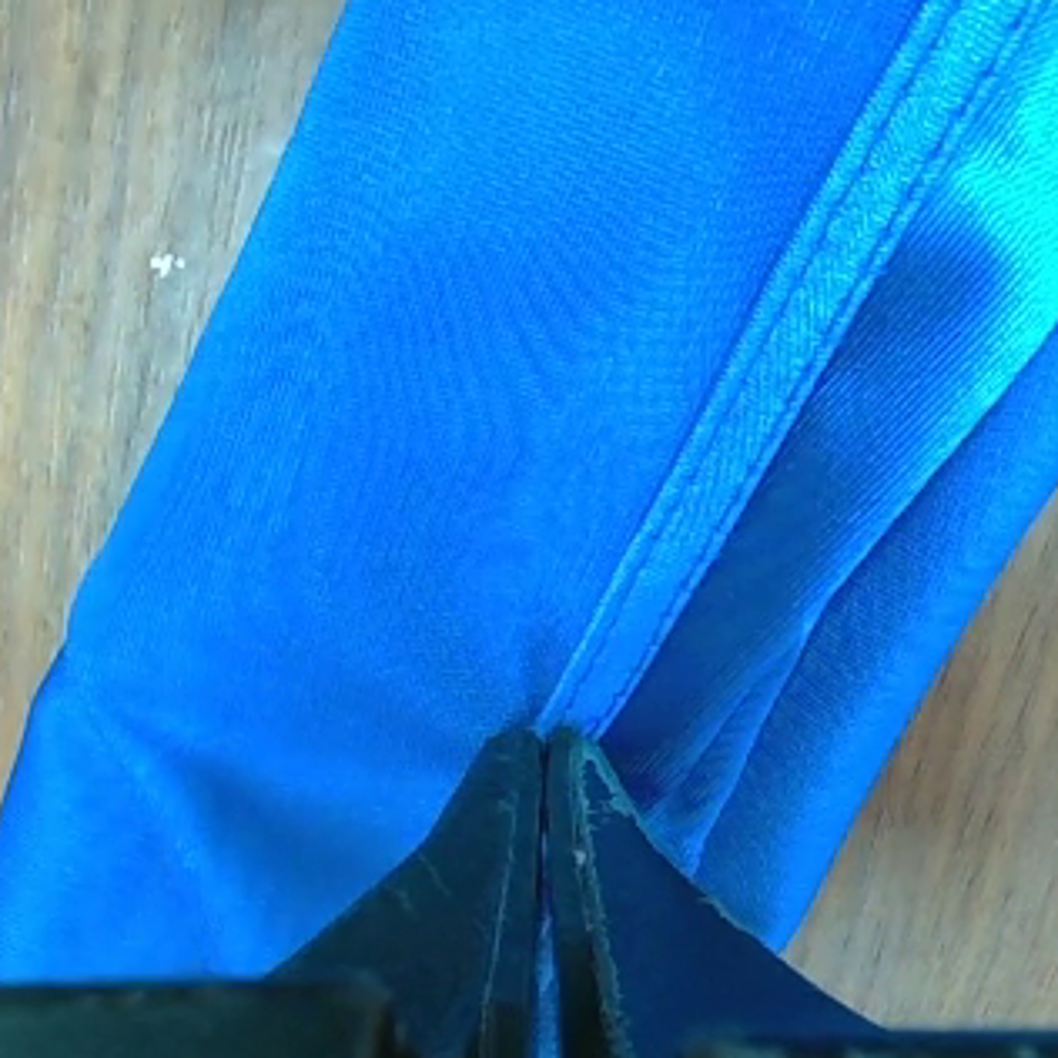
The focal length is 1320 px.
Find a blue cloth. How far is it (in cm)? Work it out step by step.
Position in the image: (775, 148)
Opposite edges: (302, 121), (1012, 545)
Size in the image = sqrt((1012 - 302)**2 + (545 - 121)**2) = 827 px
Real size ~ 8.1 cm
Depth = focal length * real size / size in the image = 1320 * 8.1 / 827 = 12.9 cm
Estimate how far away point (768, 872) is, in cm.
14.5
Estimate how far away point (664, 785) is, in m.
0.140
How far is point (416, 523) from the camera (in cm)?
13.6
